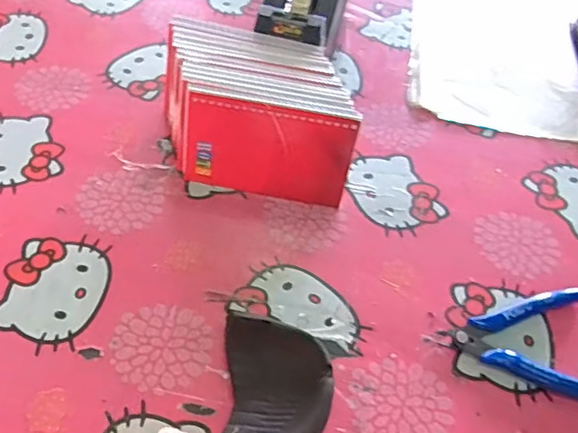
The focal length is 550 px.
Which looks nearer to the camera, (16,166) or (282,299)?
(282,299)

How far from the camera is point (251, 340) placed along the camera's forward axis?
1.162 feet

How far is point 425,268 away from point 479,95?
229 millimetres

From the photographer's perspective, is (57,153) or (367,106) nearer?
(57,153)

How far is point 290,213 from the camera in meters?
0.444

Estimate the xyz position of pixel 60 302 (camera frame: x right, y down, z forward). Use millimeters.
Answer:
(-160, 60, 374)

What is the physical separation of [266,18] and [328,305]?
24.0cm

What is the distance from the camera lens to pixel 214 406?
347 mm

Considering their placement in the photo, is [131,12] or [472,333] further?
[131,12]

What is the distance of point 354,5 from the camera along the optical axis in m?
0.638

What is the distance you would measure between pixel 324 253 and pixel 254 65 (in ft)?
0.524

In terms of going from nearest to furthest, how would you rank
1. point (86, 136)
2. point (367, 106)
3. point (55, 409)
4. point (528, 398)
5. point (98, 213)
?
point (55, 409)
point (528, 398)
point (98, 213)
point (86, 136)
point (367, 106)

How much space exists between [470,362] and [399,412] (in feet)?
0.209

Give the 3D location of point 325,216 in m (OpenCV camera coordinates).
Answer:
(0.029, 0.000, 0.447)

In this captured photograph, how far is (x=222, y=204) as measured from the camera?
442 millimetres

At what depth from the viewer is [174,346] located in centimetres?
36.6

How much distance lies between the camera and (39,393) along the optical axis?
33.7 cm

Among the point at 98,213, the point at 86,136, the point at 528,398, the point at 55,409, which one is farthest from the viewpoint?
the point at 86,136

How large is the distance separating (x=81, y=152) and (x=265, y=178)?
6.25 inches

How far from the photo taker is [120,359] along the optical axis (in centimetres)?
35.6

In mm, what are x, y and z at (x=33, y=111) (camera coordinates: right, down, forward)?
(-230, -95, 478)

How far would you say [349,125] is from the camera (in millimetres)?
412
